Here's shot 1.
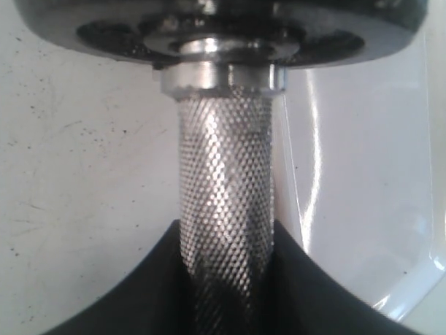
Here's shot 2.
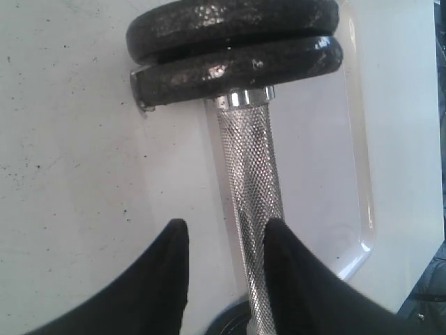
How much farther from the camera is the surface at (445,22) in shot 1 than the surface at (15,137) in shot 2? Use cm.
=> 18.8
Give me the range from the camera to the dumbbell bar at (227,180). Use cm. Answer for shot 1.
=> 8.2
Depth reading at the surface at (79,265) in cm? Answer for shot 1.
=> 12.1
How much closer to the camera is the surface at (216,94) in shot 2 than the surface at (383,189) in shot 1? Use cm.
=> 11.4
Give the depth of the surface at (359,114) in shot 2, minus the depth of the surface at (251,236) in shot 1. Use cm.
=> 28.0
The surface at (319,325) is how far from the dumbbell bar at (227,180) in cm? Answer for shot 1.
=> 3.4
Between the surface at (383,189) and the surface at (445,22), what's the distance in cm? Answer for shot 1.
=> 18.6
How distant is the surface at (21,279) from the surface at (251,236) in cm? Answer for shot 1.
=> 7.4
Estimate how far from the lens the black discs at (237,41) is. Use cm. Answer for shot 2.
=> 12.6
